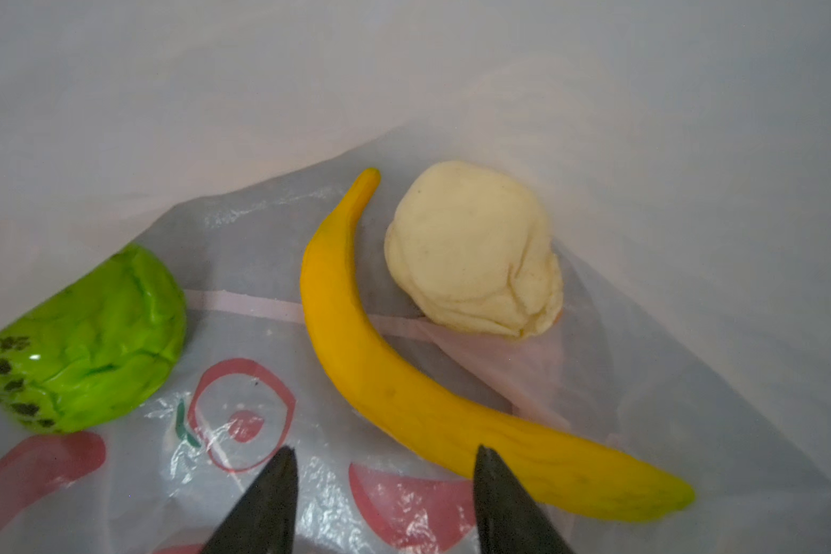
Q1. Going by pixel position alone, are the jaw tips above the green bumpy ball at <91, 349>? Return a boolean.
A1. false

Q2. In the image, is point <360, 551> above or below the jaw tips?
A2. below

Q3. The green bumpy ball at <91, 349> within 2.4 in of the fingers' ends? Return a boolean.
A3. false

